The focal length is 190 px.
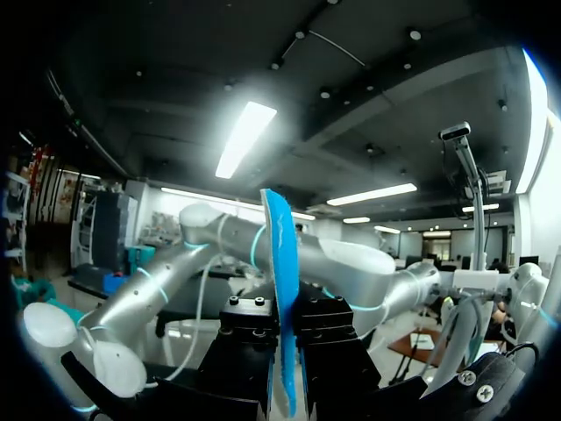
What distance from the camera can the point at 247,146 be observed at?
2279 millimetres

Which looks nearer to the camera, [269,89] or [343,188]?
[269,89]

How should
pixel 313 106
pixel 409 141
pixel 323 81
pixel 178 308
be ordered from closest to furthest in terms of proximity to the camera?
pixel 178 308, pixel 323 81, pixel 313 106, pixel 409 141

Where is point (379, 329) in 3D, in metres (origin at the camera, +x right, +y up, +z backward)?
(1.479, -1.835, -2.372)

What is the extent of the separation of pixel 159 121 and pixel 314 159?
355.3 cm

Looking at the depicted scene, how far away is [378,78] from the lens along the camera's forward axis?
59.41 inches

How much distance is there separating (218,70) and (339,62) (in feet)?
5.059

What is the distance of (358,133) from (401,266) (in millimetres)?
3552

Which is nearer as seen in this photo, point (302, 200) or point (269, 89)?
point (269, 89)

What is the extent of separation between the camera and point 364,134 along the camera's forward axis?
3.049 m

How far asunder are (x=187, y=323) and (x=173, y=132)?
147.92 inches

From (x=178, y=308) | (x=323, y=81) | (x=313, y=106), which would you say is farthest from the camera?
(x=313, y=106)

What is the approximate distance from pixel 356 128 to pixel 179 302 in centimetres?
352.2

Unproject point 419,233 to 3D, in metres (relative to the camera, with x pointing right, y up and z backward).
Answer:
(5.576, -0.693, -6.481)

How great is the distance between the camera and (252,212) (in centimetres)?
670.3

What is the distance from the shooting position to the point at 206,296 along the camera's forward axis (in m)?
1.402

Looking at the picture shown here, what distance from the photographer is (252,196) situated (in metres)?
6.634

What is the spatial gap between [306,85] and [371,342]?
3644 millimetres

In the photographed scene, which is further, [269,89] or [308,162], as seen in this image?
[308,162]

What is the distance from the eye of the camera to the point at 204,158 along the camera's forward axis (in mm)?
4535

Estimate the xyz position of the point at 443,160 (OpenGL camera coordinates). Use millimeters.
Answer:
(3563, 1329, -3019)

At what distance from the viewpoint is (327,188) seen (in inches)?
229.53

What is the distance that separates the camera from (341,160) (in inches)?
142.40
